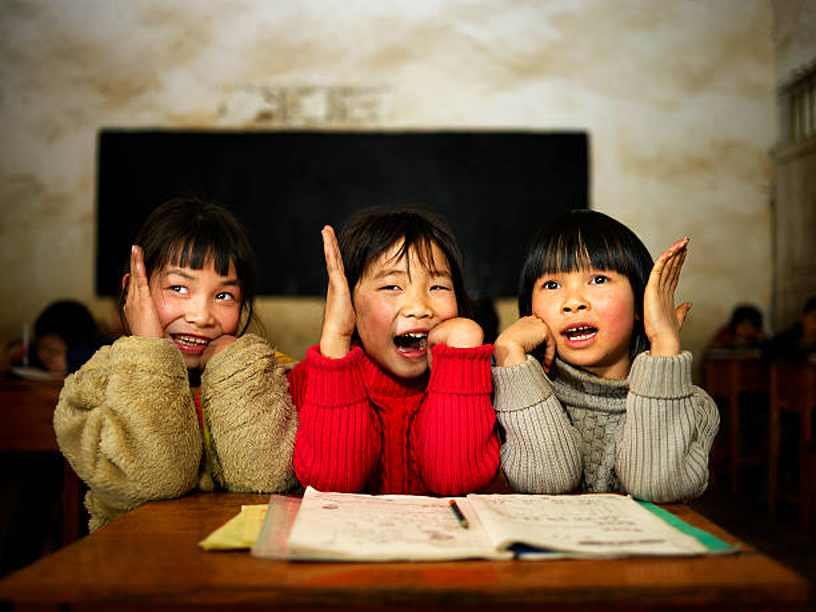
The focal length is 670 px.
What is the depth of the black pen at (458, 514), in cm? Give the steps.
Opposite edges: (450, 500), (468, 529)
True size across the view ≈ 4.1 cm
Apparent size = √((468 - 450)² + (529 - 500)²) = 34 px
Distance = focal length · true size / apparent size = 670 · 4.1 / 34 = 80.8 cm
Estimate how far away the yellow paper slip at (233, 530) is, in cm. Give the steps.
Opposite edges: (211, 551), (266, 504)
True size across the view ≈ 8.0 cm
Apparent size = √((266 - 211)² + (551 - 504)²) = 72 px
Distance = focal length · true size / apparent size = 670 · 8.0 / 72 = 74.4 cm
